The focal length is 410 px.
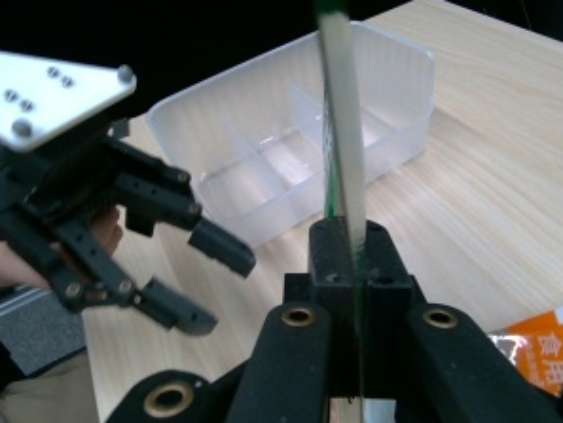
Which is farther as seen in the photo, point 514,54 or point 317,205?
point 514,54

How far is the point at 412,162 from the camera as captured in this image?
39.5 cm

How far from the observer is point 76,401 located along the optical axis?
0.384 metres

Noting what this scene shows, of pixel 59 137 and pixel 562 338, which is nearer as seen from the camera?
pixel 59 137

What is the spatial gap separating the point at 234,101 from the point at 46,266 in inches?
10.56

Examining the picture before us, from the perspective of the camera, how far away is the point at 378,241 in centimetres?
9.3

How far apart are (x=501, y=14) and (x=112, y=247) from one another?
5.033ft

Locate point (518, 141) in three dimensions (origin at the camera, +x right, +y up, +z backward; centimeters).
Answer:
(22.8, 6.8, -38.4)

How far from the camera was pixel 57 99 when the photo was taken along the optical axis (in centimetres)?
17.7

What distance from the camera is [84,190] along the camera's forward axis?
0.218 metres

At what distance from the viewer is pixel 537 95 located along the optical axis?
426 mm

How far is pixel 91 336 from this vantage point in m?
0.334

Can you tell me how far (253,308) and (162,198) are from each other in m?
0.127

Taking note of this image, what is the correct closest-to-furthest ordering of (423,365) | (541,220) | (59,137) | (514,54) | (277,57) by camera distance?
(423,365), (59,137), (541,220), (277,57), (514,54)

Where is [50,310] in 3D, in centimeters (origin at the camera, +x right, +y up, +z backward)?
(-67.7, -29.0, -123.2)

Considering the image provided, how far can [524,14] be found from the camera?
4.326ft

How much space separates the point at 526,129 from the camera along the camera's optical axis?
0.393 m

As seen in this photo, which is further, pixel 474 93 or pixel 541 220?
pixel 474 93

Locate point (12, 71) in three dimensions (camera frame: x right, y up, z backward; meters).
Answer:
(-0.112, 0.058, -0.177)

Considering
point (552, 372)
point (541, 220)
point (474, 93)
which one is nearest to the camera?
point (552, 372)

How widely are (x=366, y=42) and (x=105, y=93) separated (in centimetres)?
31.6

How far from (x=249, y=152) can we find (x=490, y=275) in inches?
10.65

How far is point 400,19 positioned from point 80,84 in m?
0.557
